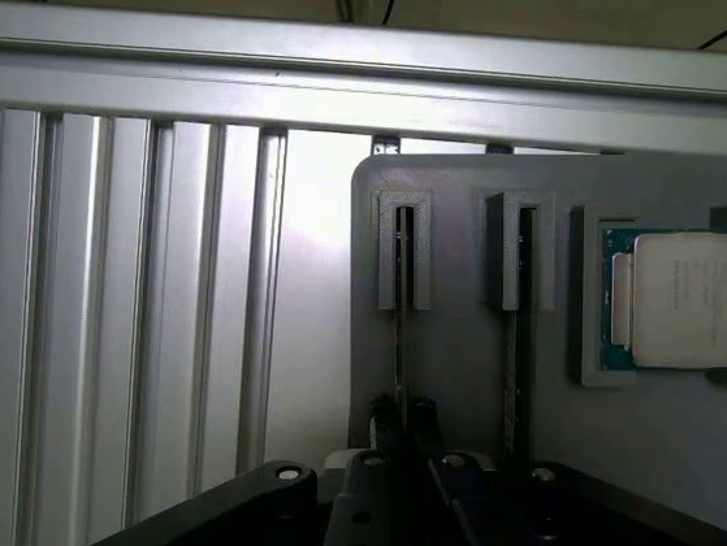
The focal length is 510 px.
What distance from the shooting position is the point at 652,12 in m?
0.98

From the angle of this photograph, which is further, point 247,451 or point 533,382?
point 247,451

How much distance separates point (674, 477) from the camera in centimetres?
17.2

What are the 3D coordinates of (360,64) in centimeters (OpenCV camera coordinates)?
(-0.1, -7.2, 17.6)

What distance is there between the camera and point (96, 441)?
7.19 inches

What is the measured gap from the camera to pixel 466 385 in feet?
0.56

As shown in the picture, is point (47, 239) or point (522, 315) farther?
point (47, 239)

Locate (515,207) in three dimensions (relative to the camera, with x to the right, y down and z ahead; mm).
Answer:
(45, -19, 150)

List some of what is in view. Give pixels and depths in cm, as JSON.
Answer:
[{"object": "grey holder", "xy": [463, 391], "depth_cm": 17.2}, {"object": "square silver processor chip", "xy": [683, 300], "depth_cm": 15.7}, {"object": "ram", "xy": [401, 325], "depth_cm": 16.3}]

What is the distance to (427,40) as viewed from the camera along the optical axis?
175 mm

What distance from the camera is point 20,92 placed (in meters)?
0.18

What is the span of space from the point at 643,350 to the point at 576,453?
0.137 feet

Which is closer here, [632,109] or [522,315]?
[522,315]

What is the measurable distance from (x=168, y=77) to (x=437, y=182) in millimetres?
102

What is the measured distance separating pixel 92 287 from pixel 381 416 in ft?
0.37

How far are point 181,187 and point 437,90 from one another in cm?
9.6

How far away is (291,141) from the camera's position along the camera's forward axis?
0.18 metres

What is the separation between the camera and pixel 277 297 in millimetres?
179
